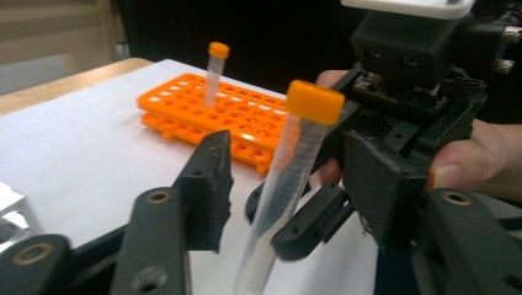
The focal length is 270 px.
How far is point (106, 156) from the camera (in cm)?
32.5
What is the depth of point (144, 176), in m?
0.31
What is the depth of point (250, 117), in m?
0.35
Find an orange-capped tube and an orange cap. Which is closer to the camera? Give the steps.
Orange-capped tube: pixel (218, 49), depth ~ 31.0 cm
Orange cap: pixel (314, 102), depth ~ 9.5 cm
Depths: 9.5 < 31.0
Answer: orange cap
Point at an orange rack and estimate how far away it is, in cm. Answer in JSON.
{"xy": [246, 112], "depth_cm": 35.9}
